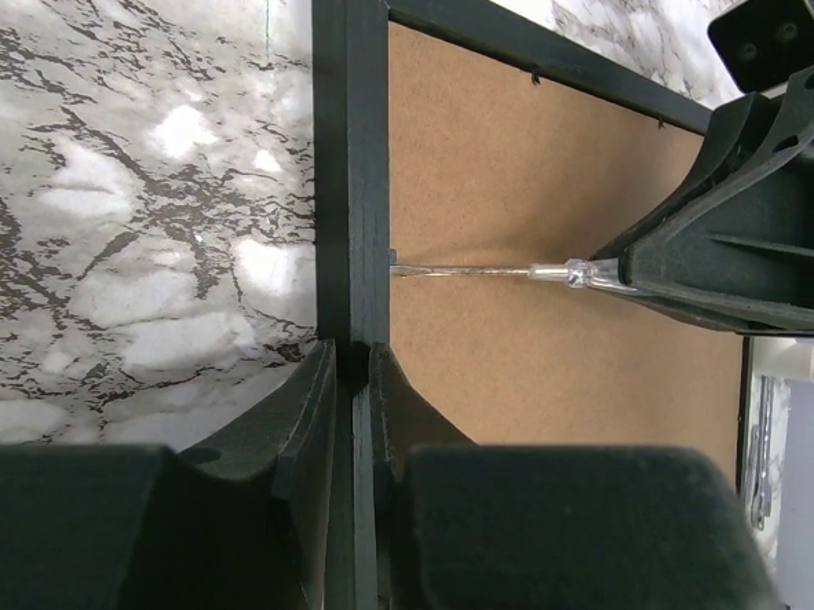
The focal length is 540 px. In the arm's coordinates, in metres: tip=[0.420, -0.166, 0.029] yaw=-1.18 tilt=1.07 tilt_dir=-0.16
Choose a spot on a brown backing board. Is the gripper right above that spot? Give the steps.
Brown backing board: at (515, 172)
Going straight down, the gripper lands at: (353, 354)
Offset right in the picture ≈ 0.079 m
Offset up in the picture ≈ 0.058 m
Picture right, in the arm's axes = (cos(yaw), sin(yaw)) = (cos(-1.18), sin(-1.18)) = (0.381, -0.925)
Picture up, in the arm's axes = (-sin(yaw), cos(yaw)) = (0.925, 0.381)
Move = offset right × picture right + offset up × picture up = 0.079 × (0.381, -0.925) + 0.058 × (0.925, 0.381) = (0.084, -0.051) m
Goal = tip + move = (0.420, -0.166) + (0.084, -0.051) = (0.504, -0.217) m
Distance to move = √(0.084² + (-0.051)²) = 0.098 m
Lined up (within 0.02 m)? 0.098 ≥ 0.02, so no
